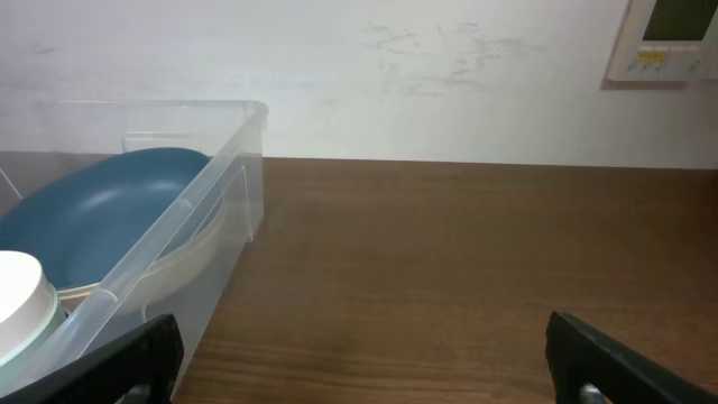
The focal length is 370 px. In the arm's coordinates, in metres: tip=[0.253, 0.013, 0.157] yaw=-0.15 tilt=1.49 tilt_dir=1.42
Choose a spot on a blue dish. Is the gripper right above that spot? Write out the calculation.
Blue dish: pixel (79, 223)
Where the gripper would land: below the image
Error right in the image ≈ -0.291 m
Error up in the image ≈ 0.249 m
Image right, in the arm's axes = (cos(yaw), sin(yaw)) = (cos(-0.15), sin(-0.15)) = (0.989, -0.149)
Image up, in the arm's axes = (-sin(yaw), cos(yaw)) = (0.149, 0.989)
Move = error right * image right + error up * image up = -0.291 * (0.989, -0.149) + 0.249 * (0.149, 0.989) = (-0.251, 0.290) m
Goal = tip + move = (0.253, 0.013) + (-0.251, 0.290) = (0.002, 0.303) m
Length of the move = sqrt((-0.251)^2 + 0.290^2) = 0.384 m
Lined up (within 0.02 m)? 0.384 >= 0.02, so no
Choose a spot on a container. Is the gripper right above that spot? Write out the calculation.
Container: pixel (155, 284)
Where the gripper would land: below the image
Error right in the image ≈ -0.115 m
Error up in the image ≈ 0.090 m
Image right, in the arm's axes = (cos(yaw), sin(yaw)) = (cos(-0.15), sin(-0.15)) = (0.989, -0.149)
Image up, in the arm's axes = (-sin(yaw), cos(yaw)) = (0.149, 0.989)
Move = error right * image right + error up * image up = -0.115 * (0.989, -0.149) + 0.090 * (0.149, 0.989) = (-0.100, 0.106) m
Goal = tip + move = (0.253, 0.013) + (-0.100, 0.106) = (0.153, 0.119) m
Length of the move = sqrt((-0.100)^2 + 0.106^2) = 0.146 m
Lined up (within 0.02 m)? 0.146 >= 0.02, so no
